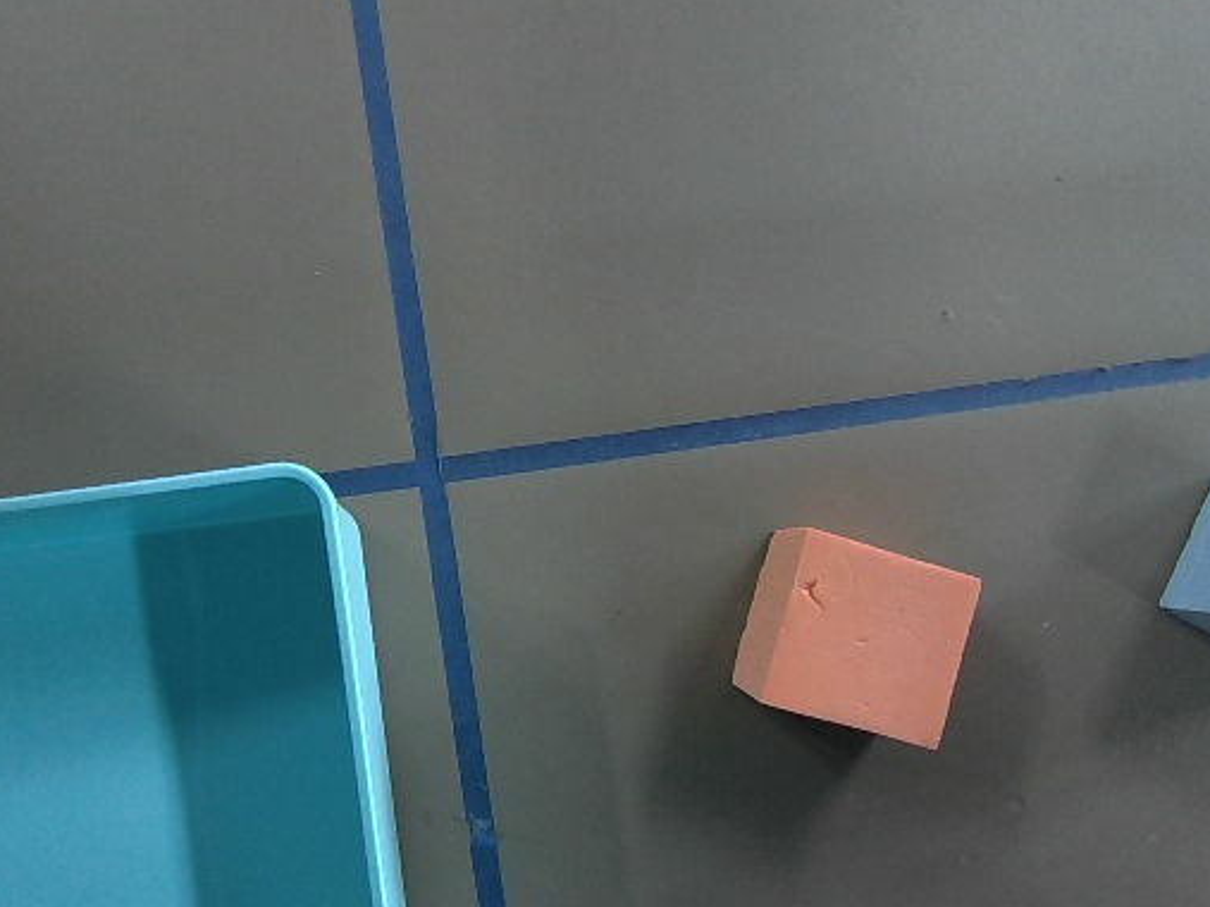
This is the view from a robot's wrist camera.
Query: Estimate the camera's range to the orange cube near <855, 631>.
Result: Looks like 36.8 cm.
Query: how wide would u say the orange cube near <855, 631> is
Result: I'd estimate 7.3 cm.
